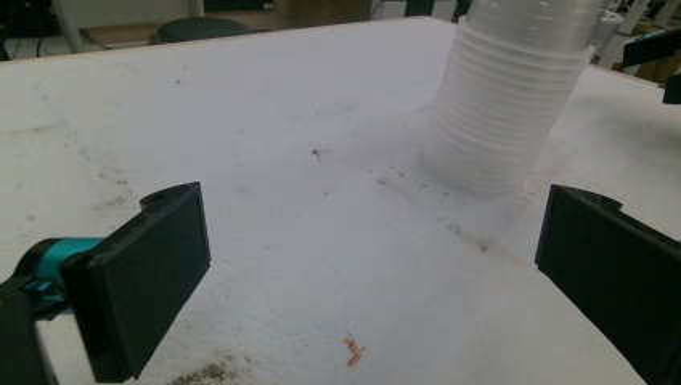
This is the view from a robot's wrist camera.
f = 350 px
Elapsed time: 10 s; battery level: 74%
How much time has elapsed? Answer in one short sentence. The elapsed time is 10 s.
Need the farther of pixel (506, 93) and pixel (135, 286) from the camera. Pixel (506, 93)
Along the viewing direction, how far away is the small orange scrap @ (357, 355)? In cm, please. 12.9 cm
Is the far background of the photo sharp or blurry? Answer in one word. Blurry
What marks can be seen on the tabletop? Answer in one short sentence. The white tabletop has dark smudges and specks of dirt on it.
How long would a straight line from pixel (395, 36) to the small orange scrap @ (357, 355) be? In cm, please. 50.2 cm
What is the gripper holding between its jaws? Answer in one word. Nothing
